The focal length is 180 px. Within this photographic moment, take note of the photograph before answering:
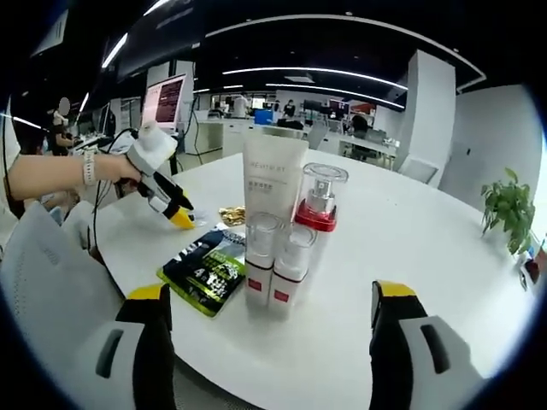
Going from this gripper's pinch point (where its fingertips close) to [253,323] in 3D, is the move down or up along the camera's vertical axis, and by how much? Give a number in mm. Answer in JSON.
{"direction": "down", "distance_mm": 82}

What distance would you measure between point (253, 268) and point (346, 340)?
0.146 meters

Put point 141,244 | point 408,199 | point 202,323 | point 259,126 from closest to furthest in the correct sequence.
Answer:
point 202,323 → point 141,244 → point 408,199 → point 259,126

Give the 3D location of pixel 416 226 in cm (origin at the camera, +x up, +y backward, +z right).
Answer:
(-6.1, -38.8, 41.3)

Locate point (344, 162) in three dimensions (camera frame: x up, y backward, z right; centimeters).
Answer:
(23.2, -90.9, 39.7)

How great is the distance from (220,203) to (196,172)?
0.849 ft

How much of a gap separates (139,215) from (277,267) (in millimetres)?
359

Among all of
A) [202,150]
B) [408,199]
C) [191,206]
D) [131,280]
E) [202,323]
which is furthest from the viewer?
[202,150]

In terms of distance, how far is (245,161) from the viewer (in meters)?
0.161

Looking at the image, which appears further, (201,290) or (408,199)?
(408,199)

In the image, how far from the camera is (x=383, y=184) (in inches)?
26.18

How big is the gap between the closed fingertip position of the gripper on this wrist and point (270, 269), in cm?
3.0

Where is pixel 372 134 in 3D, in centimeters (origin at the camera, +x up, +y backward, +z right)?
(149.0, -316.5, 212.7)

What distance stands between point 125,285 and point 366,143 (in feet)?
10.374

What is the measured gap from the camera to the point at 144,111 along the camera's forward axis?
62.8cm

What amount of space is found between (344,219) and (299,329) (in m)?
0.287

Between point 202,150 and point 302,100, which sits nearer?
point 202,150

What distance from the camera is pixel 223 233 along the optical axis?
0.318 m

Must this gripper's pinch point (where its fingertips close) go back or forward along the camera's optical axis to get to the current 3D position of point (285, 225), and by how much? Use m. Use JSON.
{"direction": "forward", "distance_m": 0.022}

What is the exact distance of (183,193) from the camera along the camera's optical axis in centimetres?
35.5

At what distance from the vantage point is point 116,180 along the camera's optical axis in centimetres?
22.5

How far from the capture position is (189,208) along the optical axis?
367 millimetres

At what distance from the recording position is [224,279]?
0.226 metres

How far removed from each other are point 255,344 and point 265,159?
19.1 cm

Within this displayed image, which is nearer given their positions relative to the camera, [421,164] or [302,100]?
[421,164]

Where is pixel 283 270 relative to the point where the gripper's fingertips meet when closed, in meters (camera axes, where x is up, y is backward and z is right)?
(0.000, -0.018, -0.001)

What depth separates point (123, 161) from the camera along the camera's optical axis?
0.707ft
